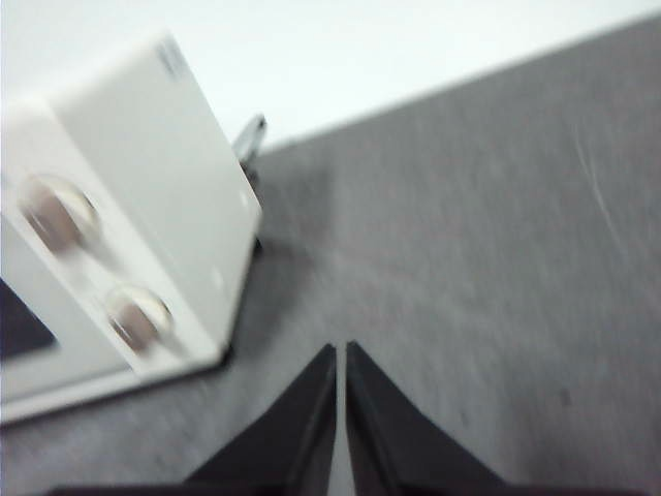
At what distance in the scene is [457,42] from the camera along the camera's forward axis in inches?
25.09

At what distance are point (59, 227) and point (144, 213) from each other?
0.044m

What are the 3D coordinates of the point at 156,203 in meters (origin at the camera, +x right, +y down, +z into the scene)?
(-0.114, -0.027, 0.291)

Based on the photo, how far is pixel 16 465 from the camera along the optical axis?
13.26 inches

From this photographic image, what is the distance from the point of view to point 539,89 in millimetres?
563

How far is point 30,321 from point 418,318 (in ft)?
0.833

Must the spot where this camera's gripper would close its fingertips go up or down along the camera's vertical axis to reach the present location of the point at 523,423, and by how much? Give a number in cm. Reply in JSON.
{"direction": "down", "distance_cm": 5.9}

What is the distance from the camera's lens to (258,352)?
1.140 ft

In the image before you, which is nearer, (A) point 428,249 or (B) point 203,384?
(B) point 203,384

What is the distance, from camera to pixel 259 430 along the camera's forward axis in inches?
3.14

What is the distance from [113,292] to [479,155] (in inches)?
14.40

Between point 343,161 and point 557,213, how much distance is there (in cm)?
29.5

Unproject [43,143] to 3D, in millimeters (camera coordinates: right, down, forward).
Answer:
(-146, -51, 232)

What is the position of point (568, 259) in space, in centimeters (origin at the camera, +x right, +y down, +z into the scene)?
(15.6, 0.9, 31.7)

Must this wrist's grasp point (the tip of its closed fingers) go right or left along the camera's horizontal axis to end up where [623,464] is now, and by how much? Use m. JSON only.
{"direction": "right", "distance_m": 0.123}

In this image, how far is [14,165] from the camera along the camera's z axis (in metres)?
0.238

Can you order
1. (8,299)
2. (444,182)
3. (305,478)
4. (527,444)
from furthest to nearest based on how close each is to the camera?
(444,182)
(8,299)
(527,444)
(305,478)

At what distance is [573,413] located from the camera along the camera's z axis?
230mm

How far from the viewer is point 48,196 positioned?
243mm

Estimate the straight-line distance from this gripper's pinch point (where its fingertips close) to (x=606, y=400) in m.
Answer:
0.174

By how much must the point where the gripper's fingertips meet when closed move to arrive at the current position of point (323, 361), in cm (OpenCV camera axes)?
(-0.4, -0.3, -1.5)

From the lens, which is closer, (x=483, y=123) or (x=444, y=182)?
(x=444, y=182)

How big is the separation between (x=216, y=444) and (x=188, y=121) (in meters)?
0.242

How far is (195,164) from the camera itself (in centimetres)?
36.2

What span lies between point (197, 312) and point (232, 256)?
0.288ft

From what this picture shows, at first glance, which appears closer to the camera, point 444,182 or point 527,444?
point 527,444

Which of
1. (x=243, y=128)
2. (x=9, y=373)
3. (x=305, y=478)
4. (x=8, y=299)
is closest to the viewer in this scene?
(x=305, y=478)
